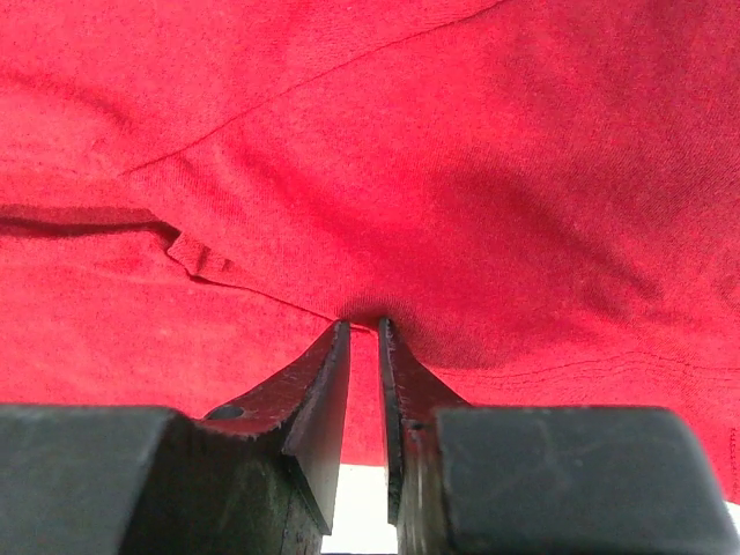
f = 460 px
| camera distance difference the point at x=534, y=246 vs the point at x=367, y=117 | 2.1 cm. |
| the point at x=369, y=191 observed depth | 13.4 cm. |
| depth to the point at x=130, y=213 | 15.0 cm. |
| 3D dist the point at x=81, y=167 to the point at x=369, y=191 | 8.2 cm. |
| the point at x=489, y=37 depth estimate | 11.0 cm. |
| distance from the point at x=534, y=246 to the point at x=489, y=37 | 6.3 cm. |
